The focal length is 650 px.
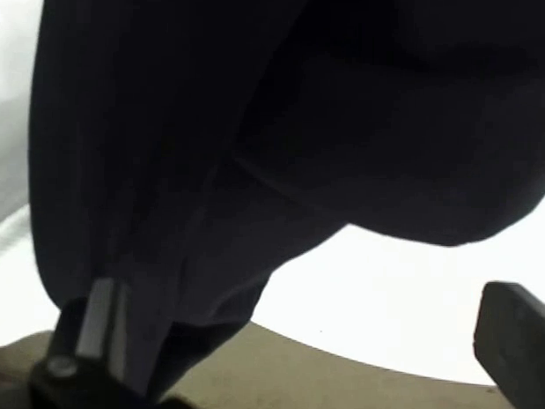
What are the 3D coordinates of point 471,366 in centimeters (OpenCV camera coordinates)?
(17.7, 14.7, 61.3)

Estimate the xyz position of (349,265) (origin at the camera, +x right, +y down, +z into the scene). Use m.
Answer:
(0.061, 0.050, 0.537)

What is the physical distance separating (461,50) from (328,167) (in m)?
0.042

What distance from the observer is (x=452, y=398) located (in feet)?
5.644

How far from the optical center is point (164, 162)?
0.576 feet

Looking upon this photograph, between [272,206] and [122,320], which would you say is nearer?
[122,320]

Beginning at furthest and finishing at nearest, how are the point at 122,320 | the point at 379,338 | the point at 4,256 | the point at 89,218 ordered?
1. the point at 379,338
2. the point at 4,256
3. the point at 89,218
4. the point at 122,320

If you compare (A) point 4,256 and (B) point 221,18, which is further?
(A) point 4,256

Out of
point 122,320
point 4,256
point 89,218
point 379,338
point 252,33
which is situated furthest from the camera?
point 379,338

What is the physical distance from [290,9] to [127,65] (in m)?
0.047

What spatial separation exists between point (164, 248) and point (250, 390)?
1.665 meters

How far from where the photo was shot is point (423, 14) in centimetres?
16.1

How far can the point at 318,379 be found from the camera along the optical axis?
1.707 meters

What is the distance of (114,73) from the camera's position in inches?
6.94

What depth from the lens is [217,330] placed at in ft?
0.774

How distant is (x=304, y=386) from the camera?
173.5 centimetres

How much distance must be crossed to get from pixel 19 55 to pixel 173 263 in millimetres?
189

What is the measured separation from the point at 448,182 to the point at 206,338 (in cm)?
10.5

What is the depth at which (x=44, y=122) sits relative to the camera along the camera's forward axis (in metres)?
0.192

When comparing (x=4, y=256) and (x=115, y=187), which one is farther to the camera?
(x=4, y=256)

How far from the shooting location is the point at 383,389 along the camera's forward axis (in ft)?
5.607

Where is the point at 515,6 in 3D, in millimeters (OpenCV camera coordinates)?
(54, -45, 159)

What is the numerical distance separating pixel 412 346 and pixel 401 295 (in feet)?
0.222
